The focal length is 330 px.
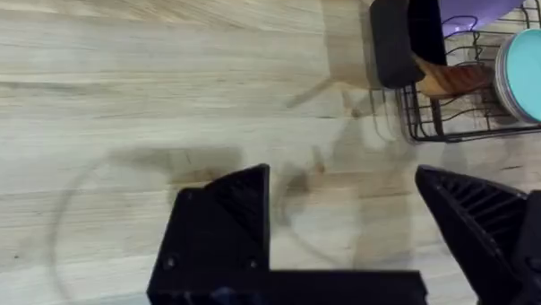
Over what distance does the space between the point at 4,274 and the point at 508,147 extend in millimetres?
841

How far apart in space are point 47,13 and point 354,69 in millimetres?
455

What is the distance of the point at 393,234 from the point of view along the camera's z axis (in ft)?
1.805

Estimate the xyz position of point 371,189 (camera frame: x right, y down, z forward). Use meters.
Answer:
(0.168, 0.062, 0.545)

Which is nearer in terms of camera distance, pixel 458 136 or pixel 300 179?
pixel 300 179

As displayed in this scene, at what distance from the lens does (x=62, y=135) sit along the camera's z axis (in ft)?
1.368

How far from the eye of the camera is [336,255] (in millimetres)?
515

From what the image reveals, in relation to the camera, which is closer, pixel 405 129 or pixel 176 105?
pixel 176 105

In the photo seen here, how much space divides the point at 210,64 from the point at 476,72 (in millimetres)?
342

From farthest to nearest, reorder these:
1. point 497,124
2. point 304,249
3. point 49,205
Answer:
point 497,124
point 304,249
point 49,205

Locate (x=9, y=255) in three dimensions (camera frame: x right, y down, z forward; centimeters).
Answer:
(-31.1, 12.2, 38.7)

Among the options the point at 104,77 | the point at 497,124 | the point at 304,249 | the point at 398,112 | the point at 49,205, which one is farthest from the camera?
the point at 497,124

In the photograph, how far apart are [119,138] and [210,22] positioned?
0.214 metres

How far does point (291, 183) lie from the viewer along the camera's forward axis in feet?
1.652

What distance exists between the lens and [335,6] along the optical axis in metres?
0.559

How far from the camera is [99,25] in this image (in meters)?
0.445

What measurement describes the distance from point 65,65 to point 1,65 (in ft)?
0.231

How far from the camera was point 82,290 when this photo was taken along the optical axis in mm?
406

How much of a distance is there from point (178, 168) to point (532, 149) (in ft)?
2.280

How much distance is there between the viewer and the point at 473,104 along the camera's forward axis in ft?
2.052

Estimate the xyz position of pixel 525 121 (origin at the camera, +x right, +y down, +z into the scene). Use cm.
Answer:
(46.1, -5.6, 59.2)

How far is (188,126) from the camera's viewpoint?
0.465 metres

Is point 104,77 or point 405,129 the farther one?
point 405,129
